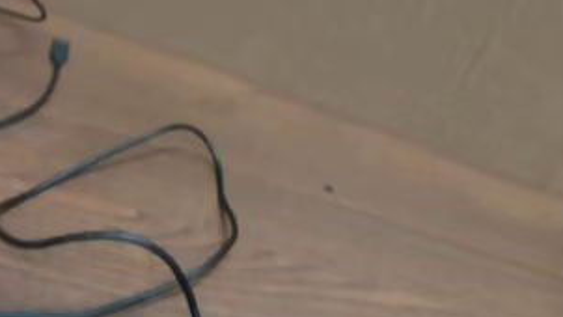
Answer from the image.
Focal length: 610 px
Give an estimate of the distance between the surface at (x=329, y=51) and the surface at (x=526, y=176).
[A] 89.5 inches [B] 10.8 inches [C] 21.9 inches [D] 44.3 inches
[B]
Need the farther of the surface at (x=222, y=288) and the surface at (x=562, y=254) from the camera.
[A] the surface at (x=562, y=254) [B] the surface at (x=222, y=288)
[A]
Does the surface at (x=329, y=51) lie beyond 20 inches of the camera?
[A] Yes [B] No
[A]
